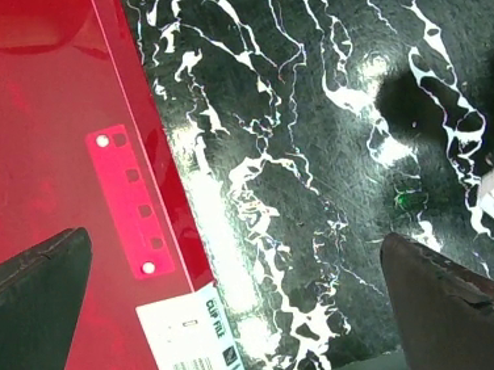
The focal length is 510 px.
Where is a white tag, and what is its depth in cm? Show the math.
Pixel: (185, 327)
Opposite edges: (154, 356), (230, 331)
Size in pixels = √((230 - 154)² + (356 - 331)²) = 80 px
Actual size ≈ 5.4 cm
Depth = focal length × actual size / size in pixels = 510 × 5.4 / 80 = 34.4 cm
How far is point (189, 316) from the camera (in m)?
0.34
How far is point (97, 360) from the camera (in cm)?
35.1
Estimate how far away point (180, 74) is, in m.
0.32
